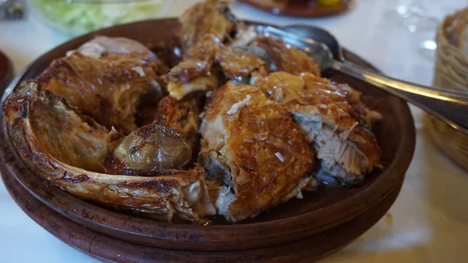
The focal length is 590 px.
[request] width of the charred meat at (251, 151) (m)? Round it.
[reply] approx. 0.10 m
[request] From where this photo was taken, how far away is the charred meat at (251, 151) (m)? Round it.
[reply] approx. 0.43 m
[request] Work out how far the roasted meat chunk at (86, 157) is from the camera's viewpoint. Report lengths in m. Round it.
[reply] approx. 0.43 m
